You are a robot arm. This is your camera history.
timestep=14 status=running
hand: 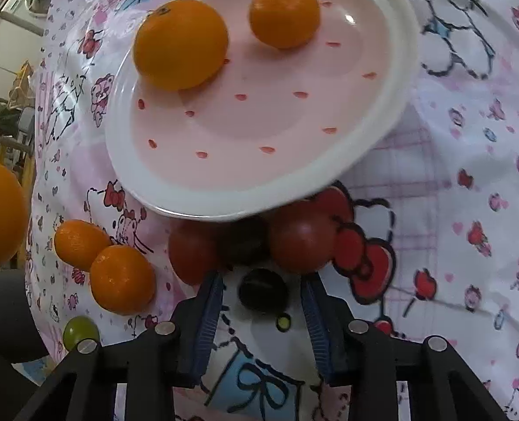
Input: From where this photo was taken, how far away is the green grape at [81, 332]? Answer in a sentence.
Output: From where the picture was taken, the green grape at [81, 332] is about 152 mm away.
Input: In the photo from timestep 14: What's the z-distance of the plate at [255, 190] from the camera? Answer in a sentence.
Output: By my estimate, the plate at [255, 190] is 110 mm from the camera.
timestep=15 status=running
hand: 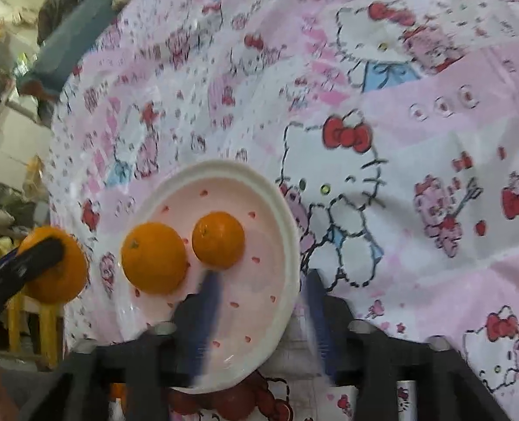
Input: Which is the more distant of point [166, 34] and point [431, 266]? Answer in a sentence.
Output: Comparing point [166, 34] with point [431, 266], the object at greater depth is point [166, 34].
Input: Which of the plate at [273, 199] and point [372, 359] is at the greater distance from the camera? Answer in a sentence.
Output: Between the plate at [273, 199] and point [372, 359], the more distant from the lens is the plate at [273, 199].
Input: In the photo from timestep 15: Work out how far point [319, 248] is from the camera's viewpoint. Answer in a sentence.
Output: The camera's distance to point [319, 248] comes out to 179 mm.
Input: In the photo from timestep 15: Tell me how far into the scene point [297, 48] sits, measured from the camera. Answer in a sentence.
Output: Point [297, 48] lies at roughly 251 mm from the camera.
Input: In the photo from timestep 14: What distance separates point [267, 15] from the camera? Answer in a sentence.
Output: The distance between the lens and point [267, 15] is 118 mm.
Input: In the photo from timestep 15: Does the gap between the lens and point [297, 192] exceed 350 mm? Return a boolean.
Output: false
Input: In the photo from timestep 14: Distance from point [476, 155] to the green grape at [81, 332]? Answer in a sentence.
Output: Point [476, 155] lies at a distance from the green grape at [81, 332] of about 261 mm.
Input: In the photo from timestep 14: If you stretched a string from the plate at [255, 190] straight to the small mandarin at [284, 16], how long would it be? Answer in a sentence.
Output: In the real scene, the plate at [255, 190] and the small mandarin at [284, 16] are separated by 97 mm, point to point.
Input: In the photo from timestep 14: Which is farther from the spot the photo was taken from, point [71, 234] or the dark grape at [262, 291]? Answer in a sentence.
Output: Measured from the camera, the farther of point [71, 234] and the dark grape at [262, 291] is point [71, 234].
